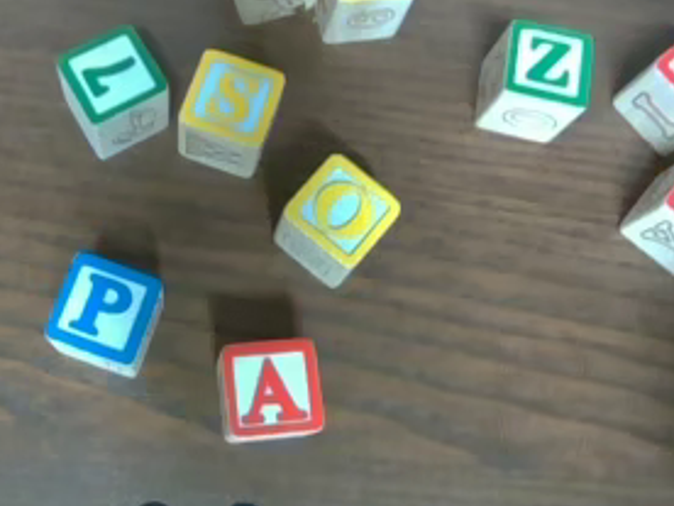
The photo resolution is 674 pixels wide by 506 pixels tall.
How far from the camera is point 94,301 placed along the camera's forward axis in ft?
0.79

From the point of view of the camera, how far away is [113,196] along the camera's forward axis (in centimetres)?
28.3

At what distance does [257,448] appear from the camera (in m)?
0.27

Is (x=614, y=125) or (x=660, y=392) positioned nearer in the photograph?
(x=660, y=392)

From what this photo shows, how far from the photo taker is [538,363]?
0.980 ft

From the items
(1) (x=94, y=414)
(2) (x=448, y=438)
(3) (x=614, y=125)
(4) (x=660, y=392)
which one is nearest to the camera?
(1) (x=94, y=414)

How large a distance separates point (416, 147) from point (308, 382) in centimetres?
10.9

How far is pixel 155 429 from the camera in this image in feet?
0.87

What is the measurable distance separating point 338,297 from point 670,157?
142 mm

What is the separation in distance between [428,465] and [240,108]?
13.8 centimetres

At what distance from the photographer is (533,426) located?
292mm

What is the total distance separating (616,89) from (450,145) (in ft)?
0.24

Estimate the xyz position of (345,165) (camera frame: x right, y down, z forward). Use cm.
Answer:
(0.2, -2.9, 27.1)

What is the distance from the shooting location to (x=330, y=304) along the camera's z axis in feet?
0.95

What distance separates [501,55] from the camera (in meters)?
0.30

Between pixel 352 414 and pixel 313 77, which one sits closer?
pixel 352 414

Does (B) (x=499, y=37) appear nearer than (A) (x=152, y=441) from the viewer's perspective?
No

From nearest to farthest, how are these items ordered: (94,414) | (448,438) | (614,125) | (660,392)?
1. (94,414)
2. (448,438)
3. (660,392)
4. (614,125)

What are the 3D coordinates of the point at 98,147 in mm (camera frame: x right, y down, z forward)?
(-86, -38, 277)

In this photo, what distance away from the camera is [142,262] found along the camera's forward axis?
279 mm

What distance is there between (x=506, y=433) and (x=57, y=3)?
9.15 inches

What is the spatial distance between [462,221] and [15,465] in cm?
18.3

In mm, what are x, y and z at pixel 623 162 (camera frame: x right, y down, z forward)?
(107, -34, 327)
